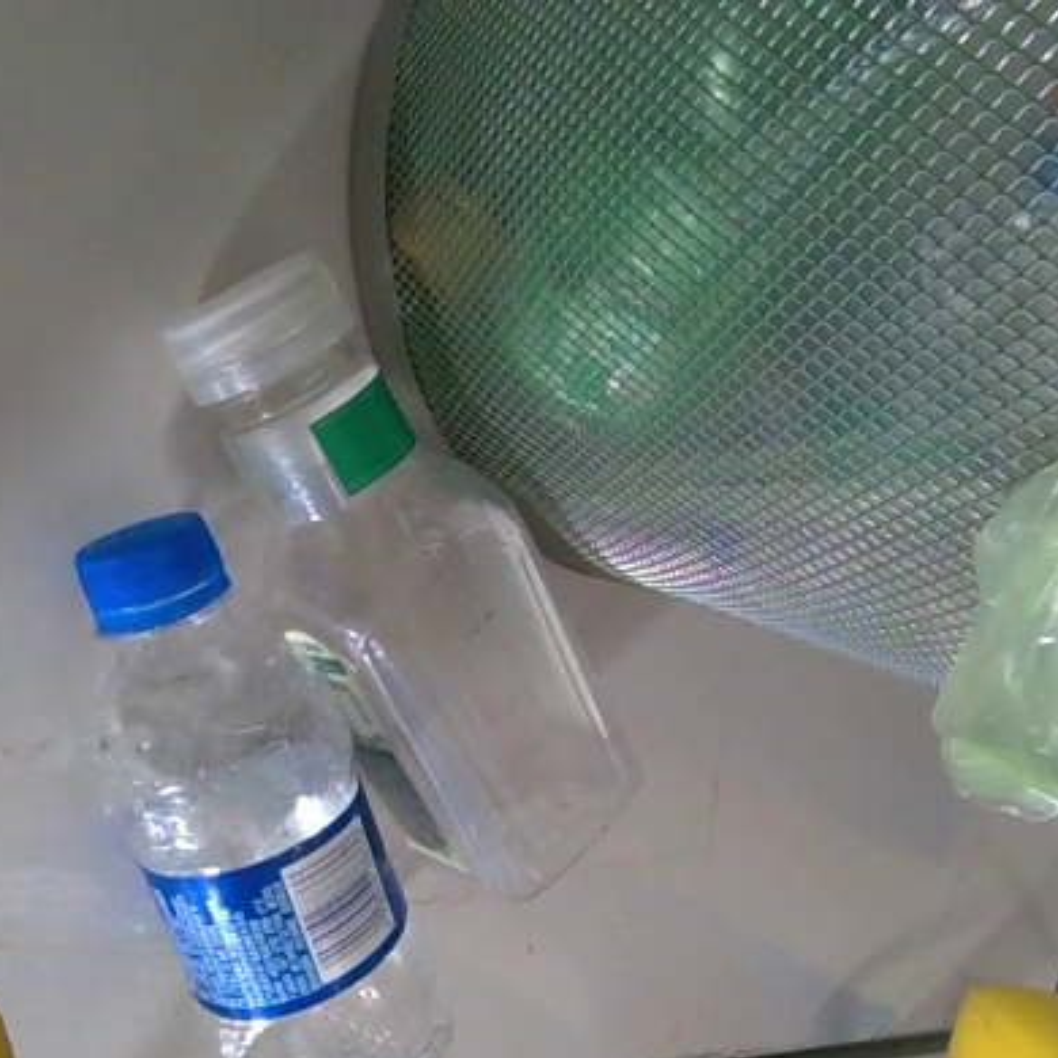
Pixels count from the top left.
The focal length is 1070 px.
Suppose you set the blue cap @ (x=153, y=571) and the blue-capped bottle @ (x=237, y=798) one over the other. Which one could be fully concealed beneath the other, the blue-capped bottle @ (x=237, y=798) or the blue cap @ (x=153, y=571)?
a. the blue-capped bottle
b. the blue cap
b
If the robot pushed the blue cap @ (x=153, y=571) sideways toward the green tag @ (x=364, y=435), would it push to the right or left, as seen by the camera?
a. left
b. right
b
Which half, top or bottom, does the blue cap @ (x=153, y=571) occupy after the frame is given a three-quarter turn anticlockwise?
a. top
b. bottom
a
